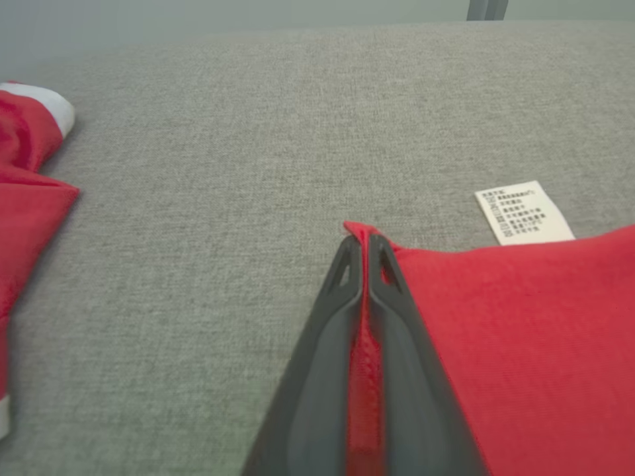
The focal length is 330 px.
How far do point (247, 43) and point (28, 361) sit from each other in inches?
8.51

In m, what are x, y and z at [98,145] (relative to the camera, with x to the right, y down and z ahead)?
(-0.110, -0.047, 0.170)

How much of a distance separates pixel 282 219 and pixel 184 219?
0.04m

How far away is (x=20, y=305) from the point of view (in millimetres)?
120

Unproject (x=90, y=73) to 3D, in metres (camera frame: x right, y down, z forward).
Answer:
(-0.155, -0.113, 0.228)

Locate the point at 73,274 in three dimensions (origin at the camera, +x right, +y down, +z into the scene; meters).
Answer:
(-0.088, 0.013, 0.125)

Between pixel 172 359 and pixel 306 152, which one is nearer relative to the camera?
pixel 172 359

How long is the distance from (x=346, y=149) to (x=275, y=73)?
0.09 meters

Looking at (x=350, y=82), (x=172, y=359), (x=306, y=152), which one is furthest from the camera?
(x=350, y=82)

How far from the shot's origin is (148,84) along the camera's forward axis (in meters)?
0.20

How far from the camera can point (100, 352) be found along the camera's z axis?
0.11 meters

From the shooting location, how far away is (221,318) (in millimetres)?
107

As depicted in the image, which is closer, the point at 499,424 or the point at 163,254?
the point at 499,424

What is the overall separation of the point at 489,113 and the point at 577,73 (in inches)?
2.81

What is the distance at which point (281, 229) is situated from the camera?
0.12 meters

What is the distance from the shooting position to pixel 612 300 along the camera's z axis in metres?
0.09

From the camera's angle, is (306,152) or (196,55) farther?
(196,55)

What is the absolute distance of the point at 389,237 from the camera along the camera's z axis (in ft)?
0.37

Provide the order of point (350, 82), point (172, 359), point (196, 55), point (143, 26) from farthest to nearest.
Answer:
point (143, 26) → point (196, 55) → point (350, 82) → point (172, 359)

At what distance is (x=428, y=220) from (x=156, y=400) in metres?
0.10

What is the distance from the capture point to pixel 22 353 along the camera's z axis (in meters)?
0.11

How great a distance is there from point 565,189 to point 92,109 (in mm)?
247

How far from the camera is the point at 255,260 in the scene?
116 mm
